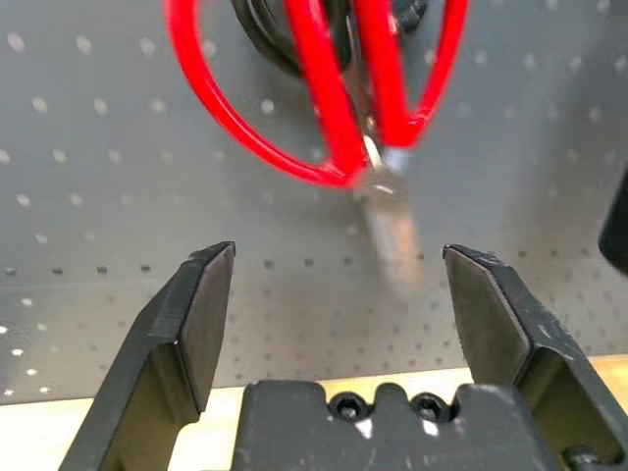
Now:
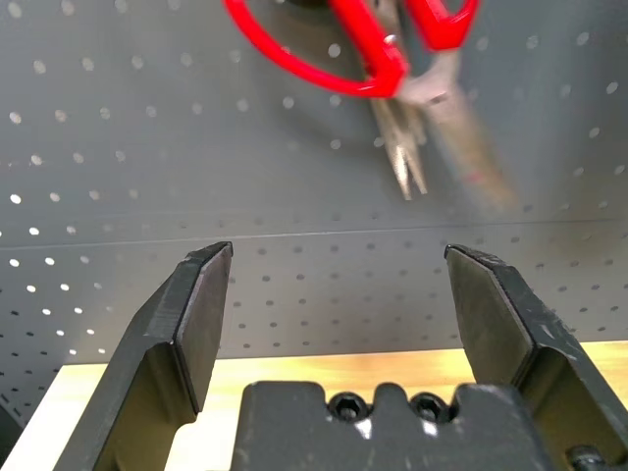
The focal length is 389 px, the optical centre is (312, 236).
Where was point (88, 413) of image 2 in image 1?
on the gripper
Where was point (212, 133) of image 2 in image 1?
[184, 181]
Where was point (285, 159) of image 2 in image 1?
[260, 208]
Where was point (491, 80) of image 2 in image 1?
[465, 145]
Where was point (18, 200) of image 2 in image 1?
out of view
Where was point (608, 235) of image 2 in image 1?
[550, 276]
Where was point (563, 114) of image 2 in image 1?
[525, 176]
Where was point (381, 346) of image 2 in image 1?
[341, 374]
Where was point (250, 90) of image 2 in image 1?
[229, 141]
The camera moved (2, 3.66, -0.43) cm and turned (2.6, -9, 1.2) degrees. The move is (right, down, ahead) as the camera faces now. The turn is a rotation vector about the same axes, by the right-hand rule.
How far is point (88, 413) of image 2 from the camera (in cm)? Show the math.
Same point in image 1: it moves with the camera, so can't triangulate
Estimated depth ≈ 6.3 cm
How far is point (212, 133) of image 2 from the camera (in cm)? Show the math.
Same point in image 1: (184, 181)
Lens distortion: small
Corrected for the turn = (184, 181) rotated by (-2.6, 9, -1.2) degrees = (248, 203)
Shift in y = 203 − 133 = 70 px
Pixels from centre = 203 − 236 = -33 px
Depth = (focal length × move down − pixels from centre × move ahead) ÷ shift = (389 × 3.66 − (-33) × (-0.43)) ÷ 70 = (1423.74 − 14.19) ÷ 70 = 1409.55 ÷ 70 = 20.1 cm
